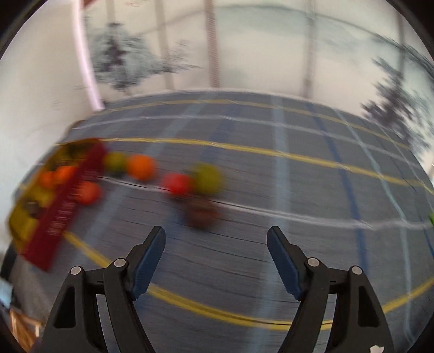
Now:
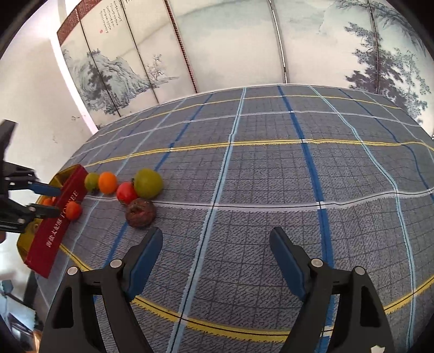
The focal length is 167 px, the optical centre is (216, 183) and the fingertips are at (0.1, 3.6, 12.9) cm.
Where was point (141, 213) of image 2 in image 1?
[210, 214]
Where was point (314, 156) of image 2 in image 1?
[349, 181]
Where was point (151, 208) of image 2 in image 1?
[214, 208]
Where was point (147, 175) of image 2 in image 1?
[210, 171]
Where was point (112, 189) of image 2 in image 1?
[148, 176]
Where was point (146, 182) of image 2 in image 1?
[209, 179]
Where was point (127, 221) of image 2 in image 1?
[186, 220]
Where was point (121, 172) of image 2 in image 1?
[159, 158]
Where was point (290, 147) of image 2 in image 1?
[330, 167]
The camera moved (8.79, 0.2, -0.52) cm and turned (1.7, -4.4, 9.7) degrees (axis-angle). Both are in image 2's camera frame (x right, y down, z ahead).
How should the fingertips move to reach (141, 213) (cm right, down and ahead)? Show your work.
In image 1: (210, 214)
Lens distortion: small
Corrected for the turn = (210, 214) rotated by (-1.7, 4.4, -9.7) degrees = (229, 219)
Parallax in x = 229 - 141 = 88 px
Pixels from centre = 229 - 216 = 13 px
Depth = (focal length * move right - pixels from centre * move ahead) / parallax = (167 * 8.79 - 13 * (-0.52)) / 88 = (1467.93 - (-6.76)) / 88 = 1474.69 / 88 = 16.8 cm
Right of the camera ~ -8.2 cm
Down from the camera ~ 3.2 cm
From the fingertips = (right, down, depth) - fingertips = (-8.2, 3.2, 16.8) - (0.1, 3.6, 12.9) = (-8.3, -0.4, 3.9) cm
Would the fingertips close on that exact spot? no
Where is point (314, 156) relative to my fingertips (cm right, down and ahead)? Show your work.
In image 1: (349, 181)
Lens distortion: too large to triangulate
Depth by eye ~ 17.6 cm
Right of the camera ~ 12.0 cm
Down from the camera ~ -3.3 cm
From the fingertips = (right, down, depth) - fingertips = (12.0, -3.3, 17.6) - (0.1, 3.6, 12.9) = (11.9, -6.9, 4.7) cm
Would the fingertips close on that exact spot? no
